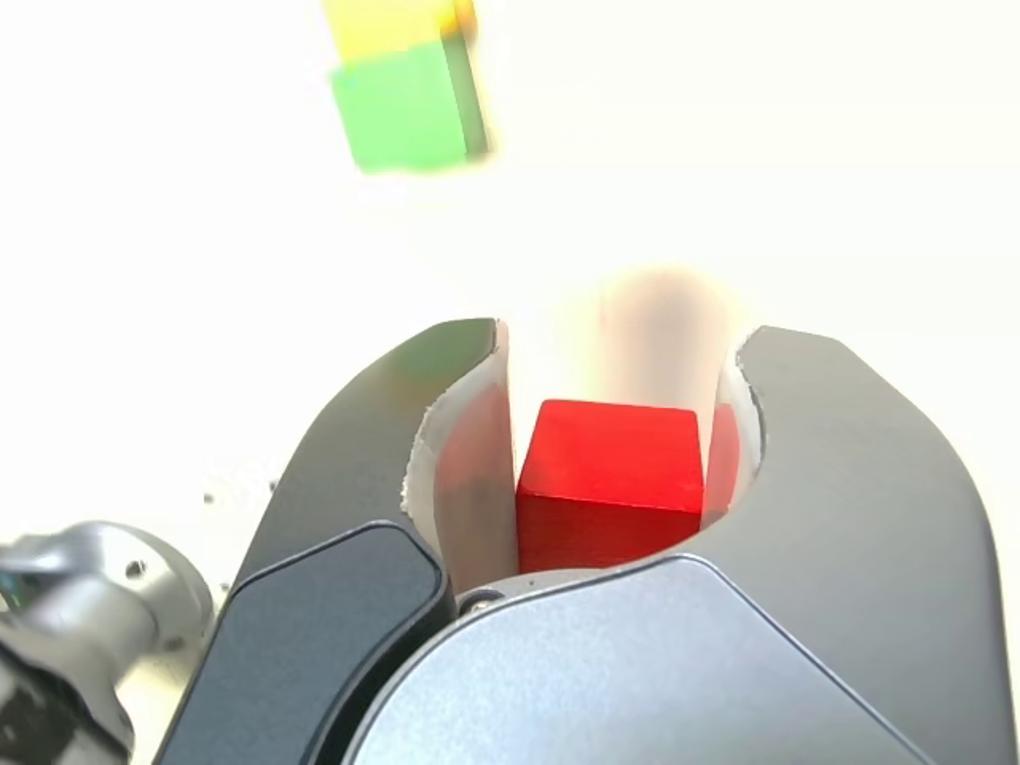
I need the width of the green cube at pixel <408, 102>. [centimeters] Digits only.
4.7
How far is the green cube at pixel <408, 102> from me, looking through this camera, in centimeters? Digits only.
20.4
